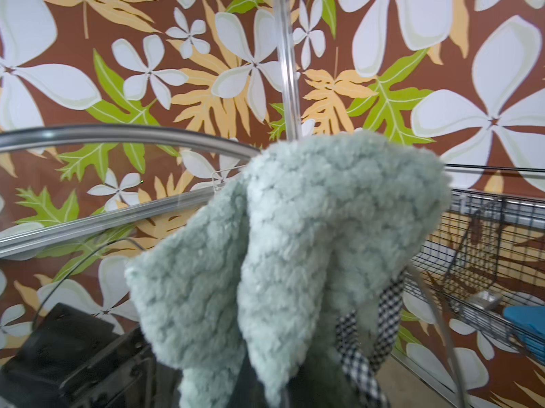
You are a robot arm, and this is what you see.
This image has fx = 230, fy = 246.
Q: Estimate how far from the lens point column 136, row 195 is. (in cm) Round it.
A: 54cm
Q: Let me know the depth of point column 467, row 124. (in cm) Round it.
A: 35cm
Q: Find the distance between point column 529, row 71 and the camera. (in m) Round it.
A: 0.29m
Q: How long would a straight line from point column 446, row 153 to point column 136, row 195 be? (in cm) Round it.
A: 64cm
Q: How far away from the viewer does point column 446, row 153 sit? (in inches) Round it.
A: 15in
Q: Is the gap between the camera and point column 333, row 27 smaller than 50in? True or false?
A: true
